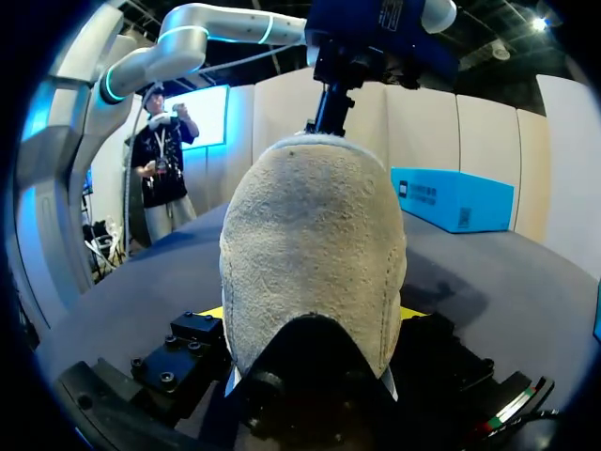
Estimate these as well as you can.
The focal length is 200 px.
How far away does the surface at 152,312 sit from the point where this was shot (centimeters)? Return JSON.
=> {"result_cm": 13.5}
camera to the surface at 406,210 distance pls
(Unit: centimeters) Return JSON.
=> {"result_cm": 58.2}
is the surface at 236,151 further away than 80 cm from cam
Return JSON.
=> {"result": true}
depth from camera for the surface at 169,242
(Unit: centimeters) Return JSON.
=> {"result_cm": 31.1}
